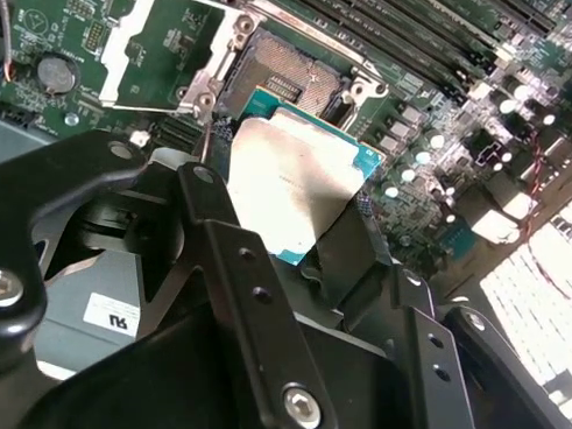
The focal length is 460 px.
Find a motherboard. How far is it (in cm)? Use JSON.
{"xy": [440, 48], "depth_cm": 24.0}
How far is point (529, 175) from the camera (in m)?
0.268
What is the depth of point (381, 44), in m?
0.241
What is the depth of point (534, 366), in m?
0.232
